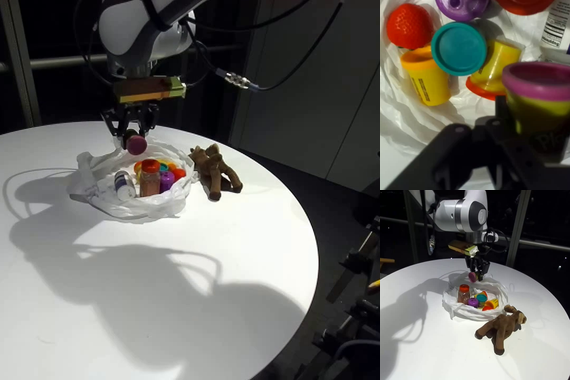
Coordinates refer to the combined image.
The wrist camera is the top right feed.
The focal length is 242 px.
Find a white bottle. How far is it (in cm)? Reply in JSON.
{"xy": [569, 28], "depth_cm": 21.2}
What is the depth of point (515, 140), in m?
0.103
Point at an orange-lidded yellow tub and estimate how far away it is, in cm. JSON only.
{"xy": [430, 80], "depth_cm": 24.8}
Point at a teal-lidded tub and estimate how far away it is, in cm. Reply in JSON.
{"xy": [459, 49], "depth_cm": 22.2}
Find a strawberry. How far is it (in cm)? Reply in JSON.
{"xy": [409, 26], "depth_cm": 22.9}
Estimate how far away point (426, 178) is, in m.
0.087
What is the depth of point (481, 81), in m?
0.239
